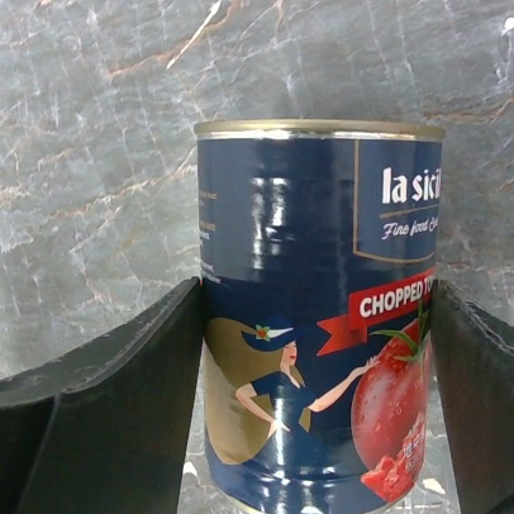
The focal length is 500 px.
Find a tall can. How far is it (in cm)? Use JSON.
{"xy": [319, 210], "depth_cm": 11.7}
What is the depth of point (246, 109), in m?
0.20
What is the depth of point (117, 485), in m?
0.08
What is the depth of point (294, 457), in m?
0.13
